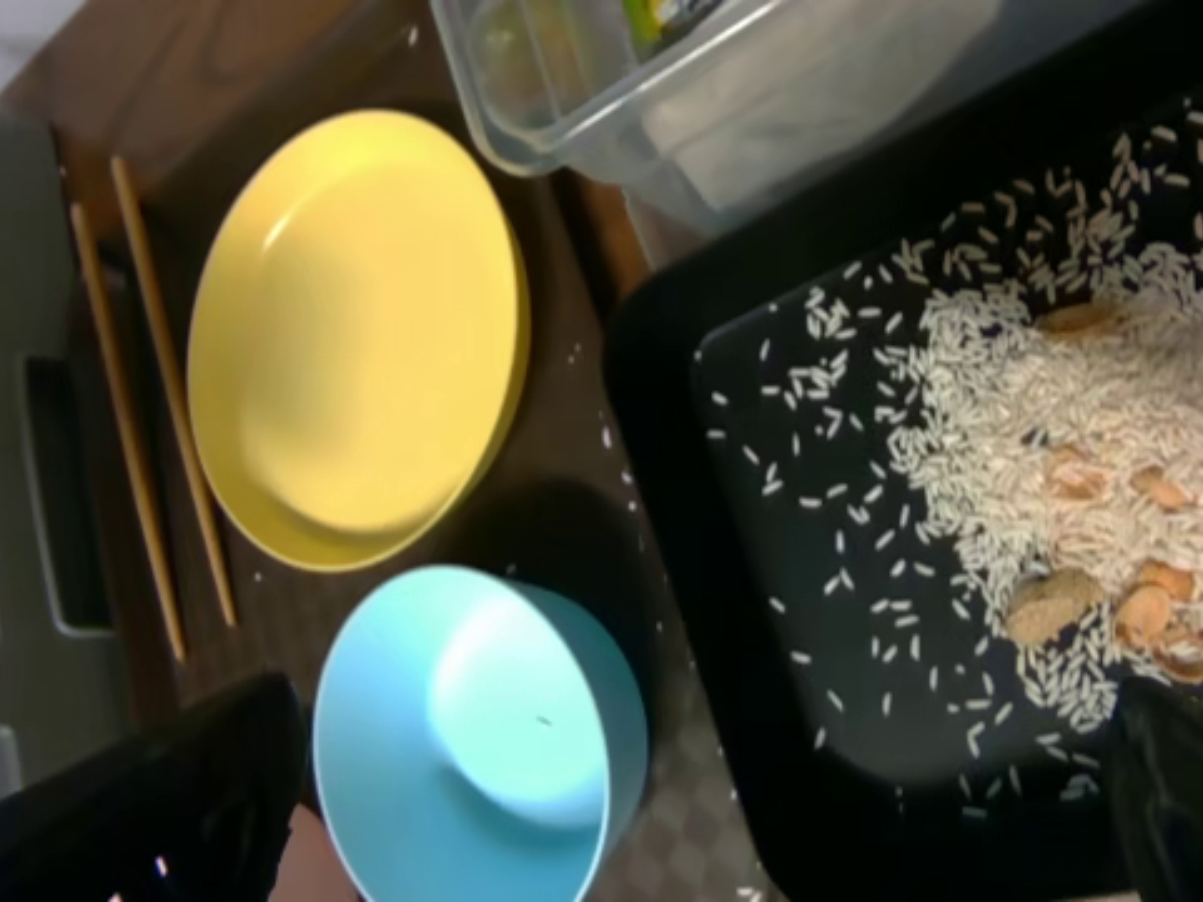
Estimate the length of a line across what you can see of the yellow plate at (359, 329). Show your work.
Physical size: about 17.9 cm
Opposite edges: (358, 114), (358, 565)
Apparent size = 565 - 114 = 451 px
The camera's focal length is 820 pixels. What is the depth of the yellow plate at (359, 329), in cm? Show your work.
Depth = focal length * physical size / apparent size = 820 * 17.9 / 451 = 32.5 cm
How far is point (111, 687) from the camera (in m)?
0.381
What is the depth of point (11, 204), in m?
0.433
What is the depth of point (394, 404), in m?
0.328
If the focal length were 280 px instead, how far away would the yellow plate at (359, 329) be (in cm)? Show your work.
Depth = focal length * physical size / apparent size = 280 * 17.9 / 451 = 11.1 cm
